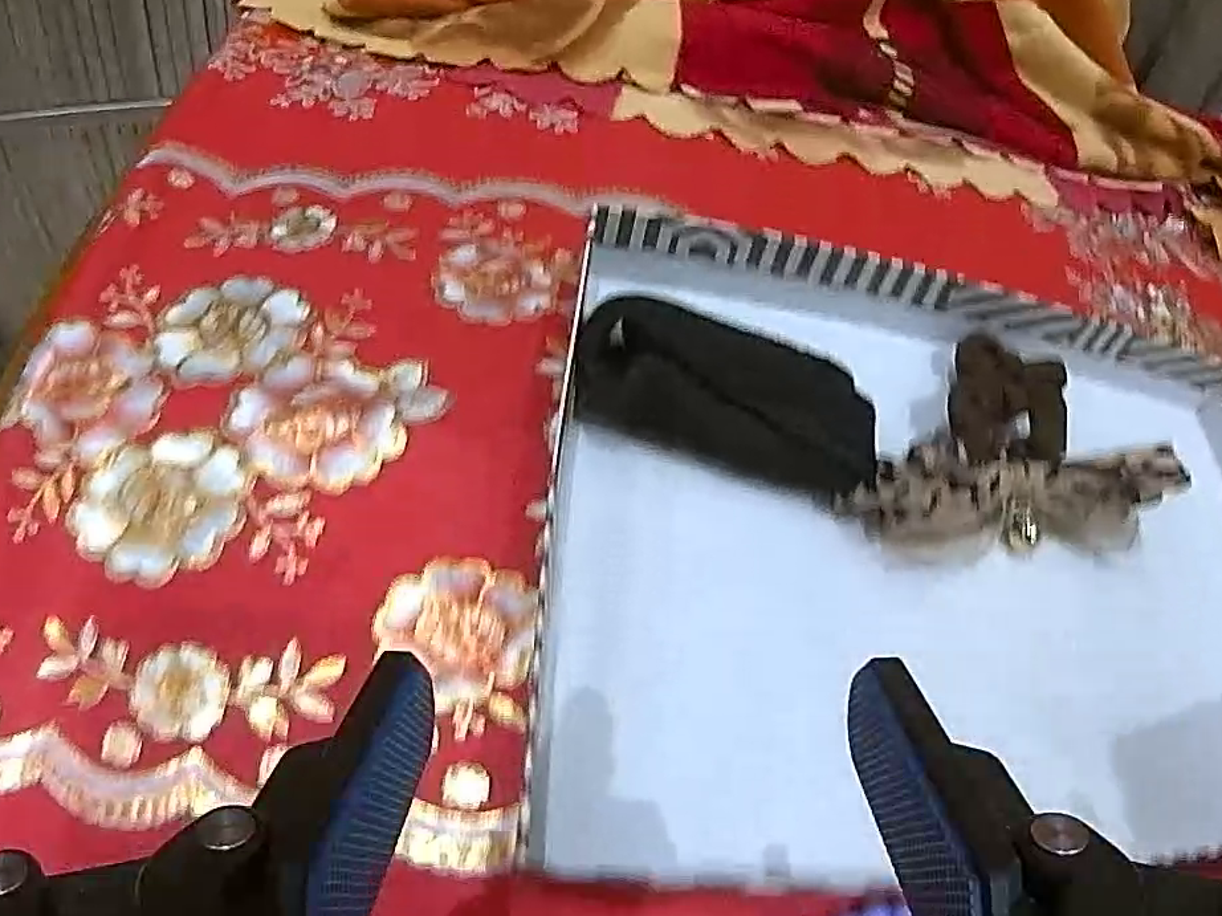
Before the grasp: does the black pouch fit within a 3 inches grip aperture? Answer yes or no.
Yes.
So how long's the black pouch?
4.1 inches.
